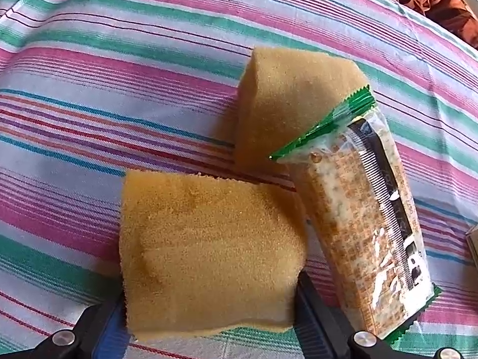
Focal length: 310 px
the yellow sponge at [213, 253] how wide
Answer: 7 centimeters
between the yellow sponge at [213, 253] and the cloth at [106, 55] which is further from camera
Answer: the cloth
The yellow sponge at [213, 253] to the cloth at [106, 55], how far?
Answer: 14 centimeters
